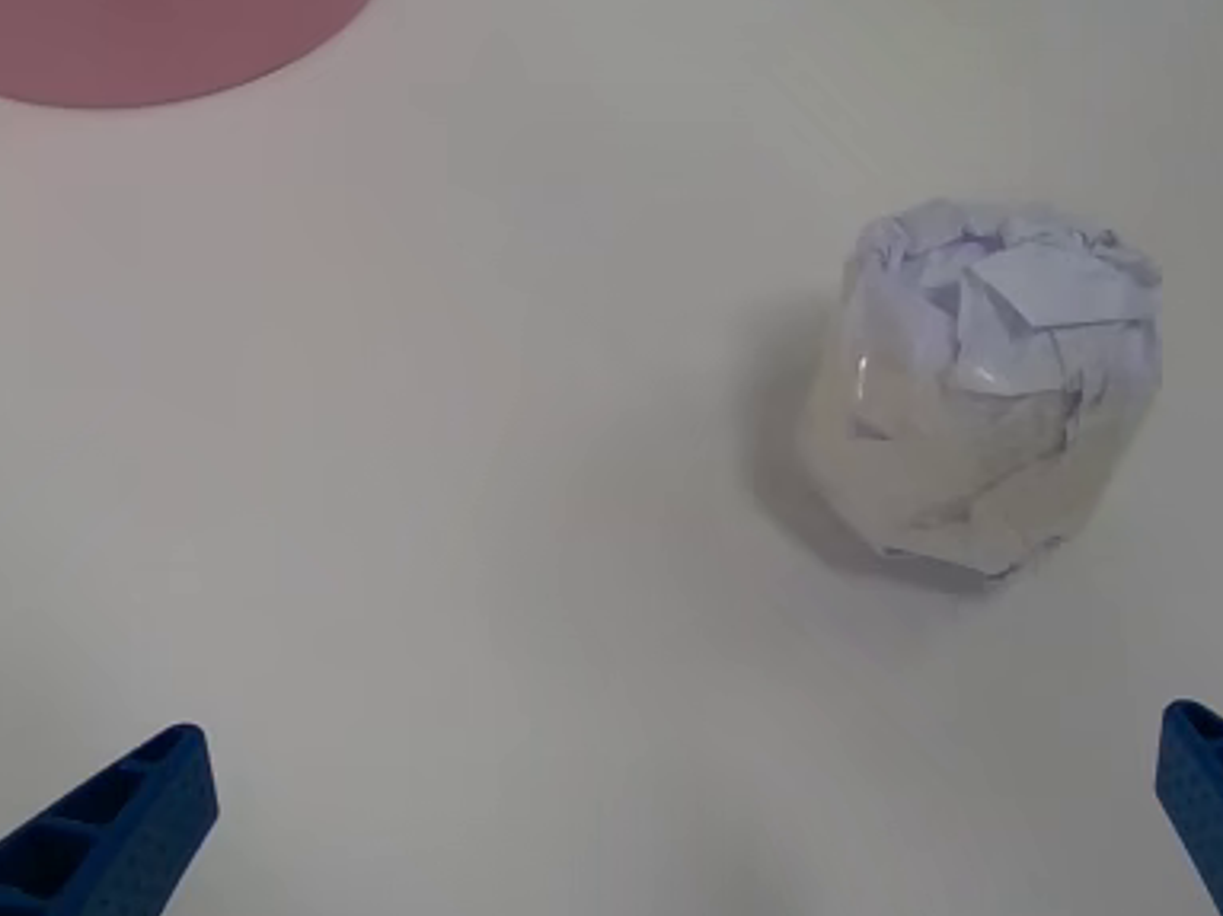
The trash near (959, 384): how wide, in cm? 6.3 centimeters
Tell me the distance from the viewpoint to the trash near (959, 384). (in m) Around 0.235 meters.
